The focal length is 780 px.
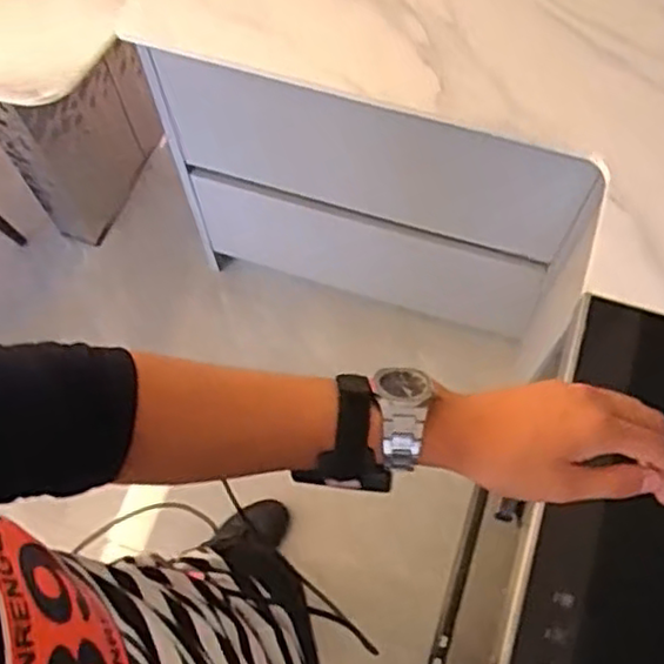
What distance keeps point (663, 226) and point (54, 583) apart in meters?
0.92

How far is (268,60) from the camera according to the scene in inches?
43.40

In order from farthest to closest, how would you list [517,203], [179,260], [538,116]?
[179,260] > [517,203] > [538,116]

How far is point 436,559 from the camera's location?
178.0cm

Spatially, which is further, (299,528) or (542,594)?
(299,528)

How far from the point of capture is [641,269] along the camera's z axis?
3.121 feet

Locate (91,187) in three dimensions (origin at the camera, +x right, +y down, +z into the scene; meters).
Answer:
(-0.560, -0.336, 1.815)

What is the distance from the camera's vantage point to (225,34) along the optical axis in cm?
113.3

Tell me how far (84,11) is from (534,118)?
661 mm

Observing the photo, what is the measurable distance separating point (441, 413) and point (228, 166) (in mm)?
1033

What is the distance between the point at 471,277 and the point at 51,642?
137.7 cm

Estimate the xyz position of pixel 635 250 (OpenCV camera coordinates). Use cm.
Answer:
(37.0, -9.9, 95.7)

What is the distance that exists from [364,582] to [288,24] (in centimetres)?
120.5

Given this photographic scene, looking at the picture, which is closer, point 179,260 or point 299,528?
point 299,528

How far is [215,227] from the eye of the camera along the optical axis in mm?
1731

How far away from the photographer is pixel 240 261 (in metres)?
1.83

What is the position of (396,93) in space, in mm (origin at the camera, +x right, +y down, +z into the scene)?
(87, -324, 1060)

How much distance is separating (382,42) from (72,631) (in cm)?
100.3

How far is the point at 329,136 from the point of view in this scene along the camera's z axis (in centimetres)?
134.5

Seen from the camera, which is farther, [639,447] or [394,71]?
[394,71]

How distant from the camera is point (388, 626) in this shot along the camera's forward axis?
1.80 m

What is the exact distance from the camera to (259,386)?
49.7 cm

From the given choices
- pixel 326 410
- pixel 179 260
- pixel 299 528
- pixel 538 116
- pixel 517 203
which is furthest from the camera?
pixel 179 260
